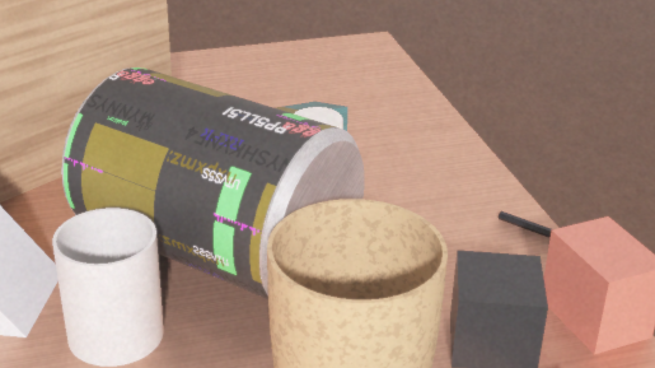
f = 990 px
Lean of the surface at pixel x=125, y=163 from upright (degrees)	29
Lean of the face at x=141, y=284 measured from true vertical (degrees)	0
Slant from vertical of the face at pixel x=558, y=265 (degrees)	0
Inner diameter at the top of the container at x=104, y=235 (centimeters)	3.5
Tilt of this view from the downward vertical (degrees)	59
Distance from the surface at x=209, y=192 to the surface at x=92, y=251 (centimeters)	5.4
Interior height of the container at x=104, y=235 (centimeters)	4.3
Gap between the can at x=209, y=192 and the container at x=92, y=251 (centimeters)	1.0
